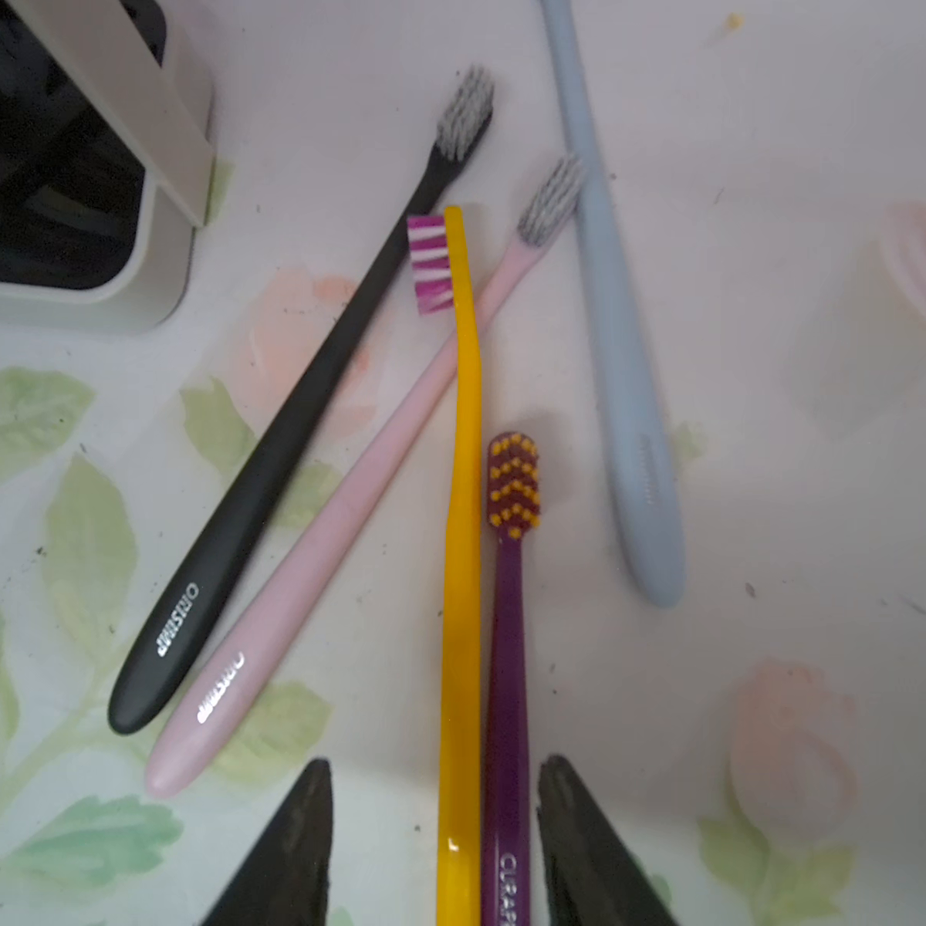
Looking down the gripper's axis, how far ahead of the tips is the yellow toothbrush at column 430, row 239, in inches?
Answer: Estimated 3.3 in.
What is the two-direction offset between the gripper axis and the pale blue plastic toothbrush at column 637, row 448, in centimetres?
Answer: It's 5.1 cm to the right and 3.5 cm up.
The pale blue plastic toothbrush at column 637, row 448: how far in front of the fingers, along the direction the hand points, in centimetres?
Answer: 6.3 cm.
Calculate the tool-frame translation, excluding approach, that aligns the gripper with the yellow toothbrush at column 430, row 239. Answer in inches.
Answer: The alignment correction needed for the yellow toothbrush at column 430, row 239 in the tool frame is 0.1 in to the left and 3.2 in up.
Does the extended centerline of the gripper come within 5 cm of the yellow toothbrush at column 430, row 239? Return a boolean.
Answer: false
